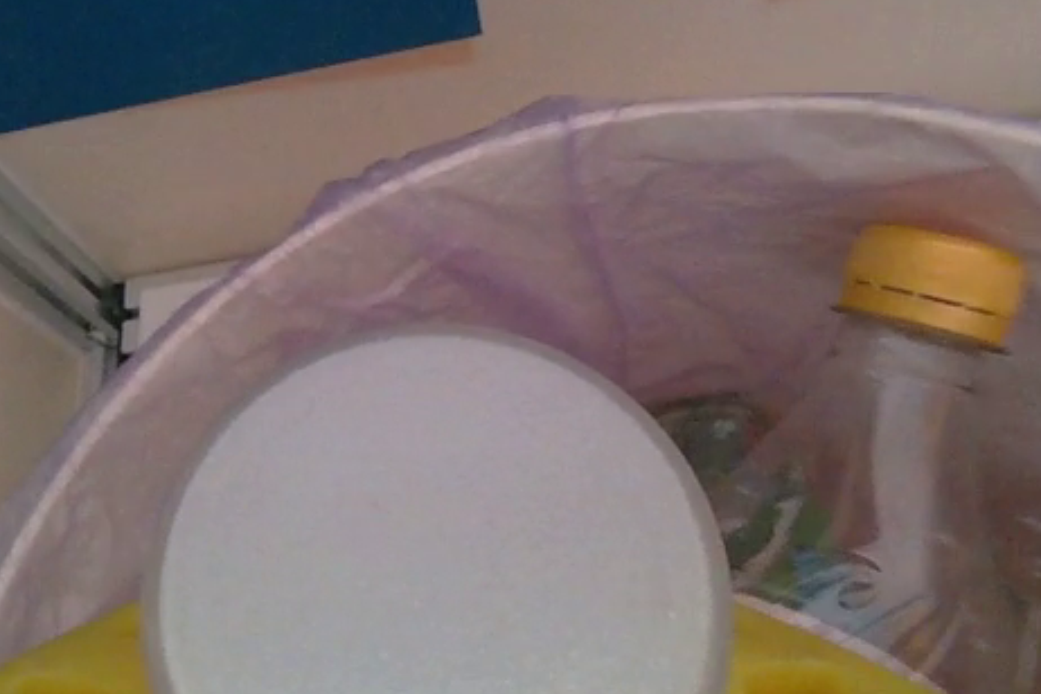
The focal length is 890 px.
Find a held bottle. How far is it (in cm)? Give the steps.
Pixel: (436, 559)
Edges: (143, 590), (731, 590)
Size in pixels = 731 - 143 = 588 px
True size: about 4.1 cm
Distance = focal length * true size / size in pixels = 890 * 4.1 / 588 = 6.2 cm
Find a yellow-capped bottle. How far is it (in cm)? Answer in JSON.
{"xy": [931, 449], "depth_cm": 16.7}
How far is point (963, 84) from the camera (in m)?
0.461
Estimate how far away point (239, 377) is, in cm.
16.9
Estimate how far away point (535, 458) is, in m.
0.066
